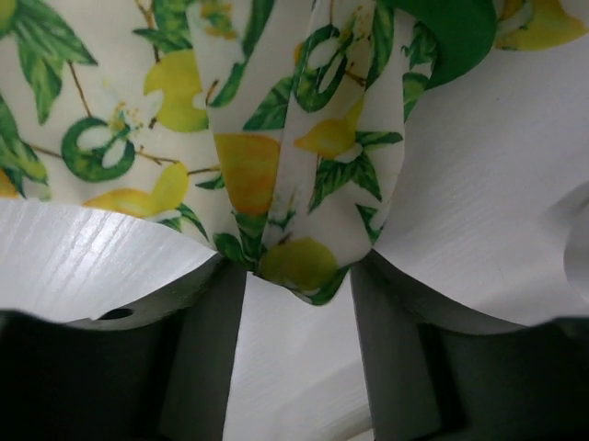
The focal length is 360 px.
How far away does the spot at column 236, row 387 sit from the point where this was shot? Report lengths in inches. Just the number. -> 7.8
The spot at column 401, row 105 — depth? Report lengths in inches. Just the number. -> 4.0
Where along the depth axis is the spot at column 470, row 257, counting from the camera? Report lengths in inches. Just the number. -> 5.5
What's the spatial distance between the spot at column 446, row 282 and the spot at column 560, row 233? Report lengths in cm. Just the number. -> 4.5
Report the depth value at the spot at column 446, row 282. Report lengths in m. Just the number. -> 0.148
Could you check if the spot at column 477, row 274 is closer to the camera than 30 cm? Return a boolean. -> True
